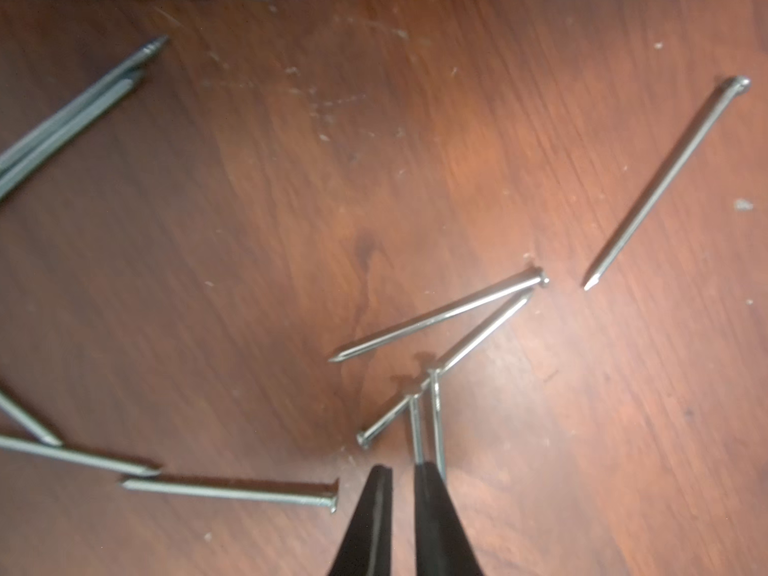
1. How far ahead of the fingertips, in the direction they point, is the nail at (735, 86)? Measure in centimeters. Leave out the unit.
6.3
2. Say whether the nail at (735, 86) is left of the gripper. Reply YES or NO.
NO
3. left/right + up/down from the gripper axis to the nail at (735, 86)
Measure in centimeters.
right by 10.7 / up by 9.1
